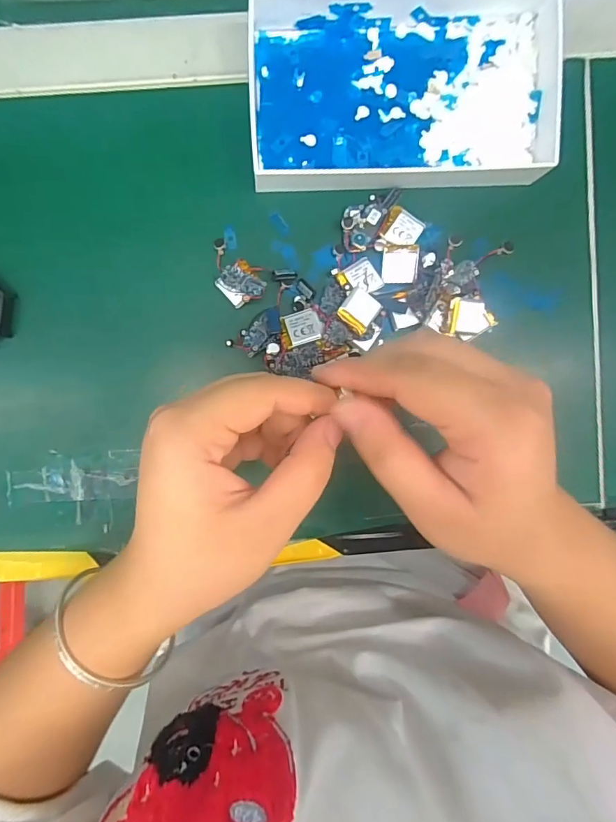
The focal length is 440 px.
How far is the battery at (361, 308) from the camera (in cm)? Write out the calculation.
Opposite edges: (370, 294), (347, 326)
Real span ≈ 2.4 cm
Apparent span = √((370 − 347)² + (326 − 294)²) = 39 px
Distance = focal length × real span / apparent span = 440 × 2.4 / 39 = 27.1 cm
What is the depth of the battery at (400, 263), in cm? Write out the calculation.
Opposite edges: (381, 265), (418, 265)
Real span ≈ 2.3 cm
Apparent span = 418 − 381 = 37 px
Distance = focal length × real span / apparent span = 440 × 2.3 / 37 = 27.4 cm
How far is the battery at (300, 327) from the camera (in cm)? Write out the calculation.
Opposite edges: (286, 334), (322, 322)
Real span ≈ 2.3 cm
Apparent span = √((322 − 286)² + (334 − 322)²) = 38 px
Distance = focal length × real span / apparent span = 440 × 2.3 / 38 = 26.6 cm
